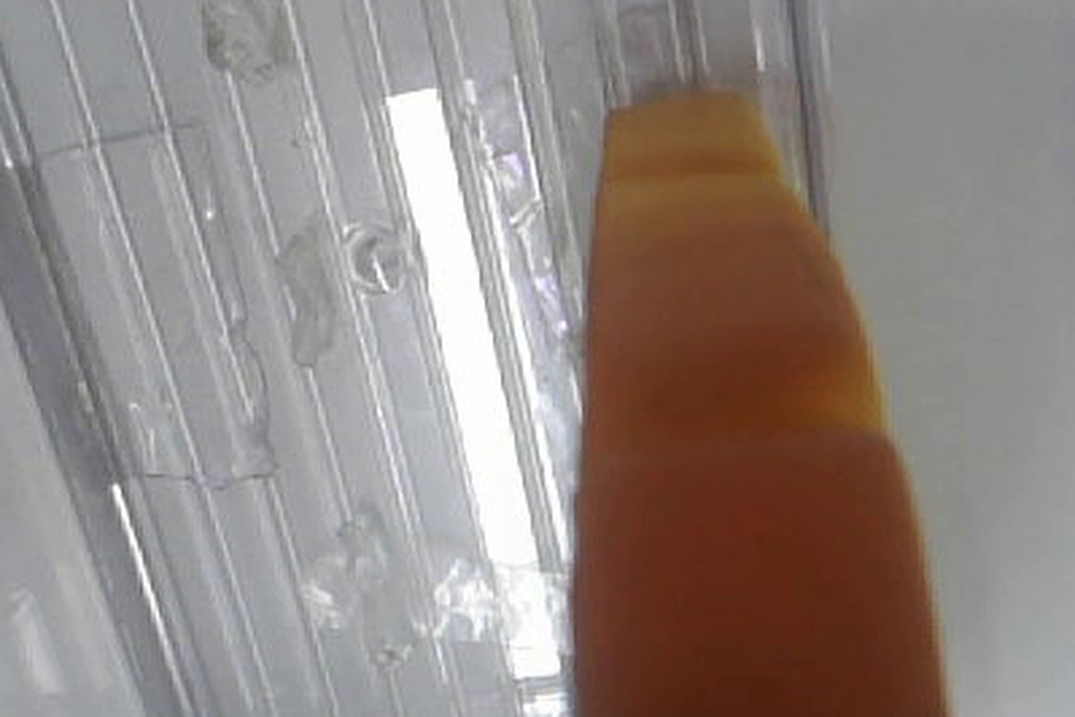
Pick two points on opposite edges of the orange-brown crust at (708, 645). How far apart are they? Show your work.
True span ≈ 2.0 cm
Endpoints: (573, 656), (936, 628)
Span in the image = √((936 − 573)² + (656 − 628)²) = 364 px
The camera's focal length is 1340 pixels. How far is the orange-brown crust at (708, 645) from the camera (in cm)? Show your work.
Distance from the camera = focal length × true span ÷ span in the image = 1340 × 2.0 ÷ 364 = 7.4 cm
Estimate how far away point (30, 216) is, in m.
0.20
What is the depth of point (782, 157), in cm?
18.4
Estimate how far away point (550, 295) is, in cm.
19.4
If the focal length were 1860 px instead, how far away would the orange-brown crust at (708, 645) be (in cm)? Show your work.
Distance from the camera = focal length × true span ÷ span in the image = 1860 × 2.0 ÷ 364 = 10.2 cm
